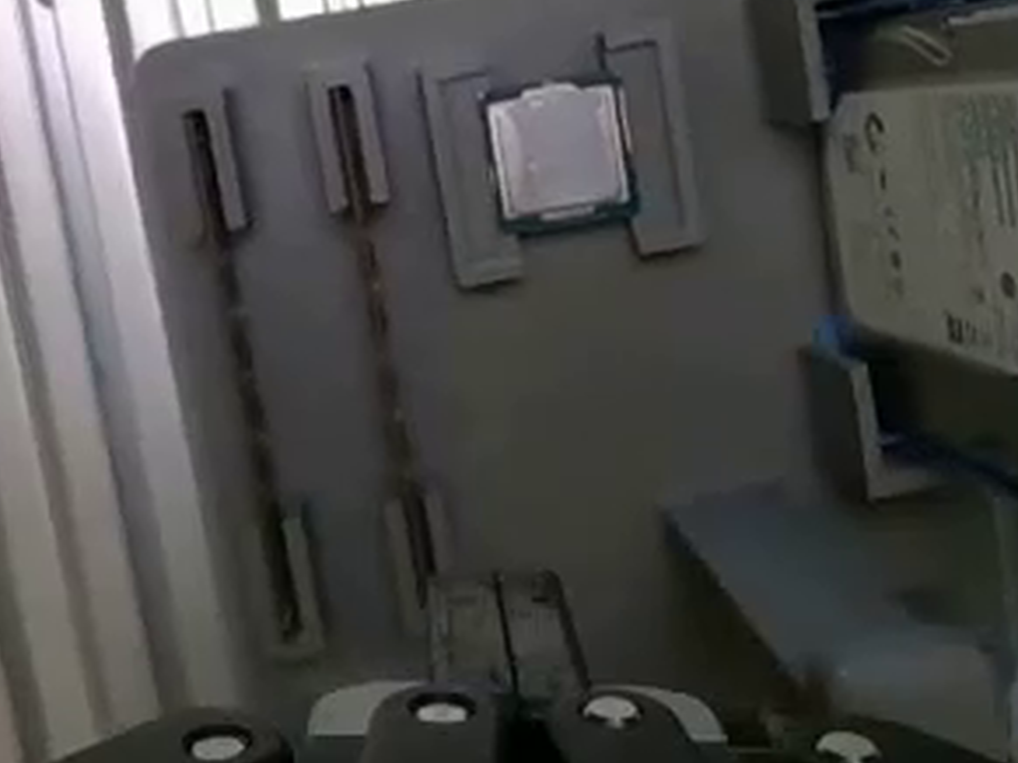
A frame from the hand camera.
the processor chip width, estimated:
0.033 m
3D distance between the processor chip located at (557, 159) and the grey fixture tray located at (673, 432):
0.080 m
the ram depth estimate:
0.361 m
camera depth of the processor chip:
0.349 m
